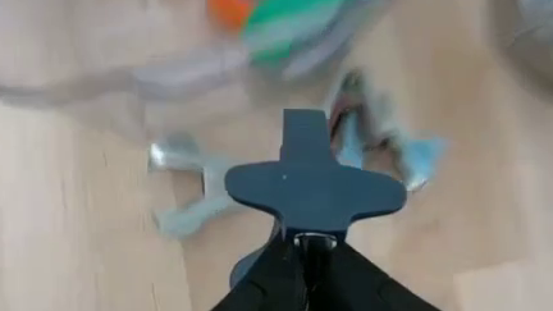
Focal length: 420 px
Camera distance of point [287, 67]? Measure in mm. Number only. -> 239
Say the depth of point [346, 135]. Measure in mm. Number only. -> 215
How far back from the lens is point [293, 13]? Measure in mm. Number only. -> 185
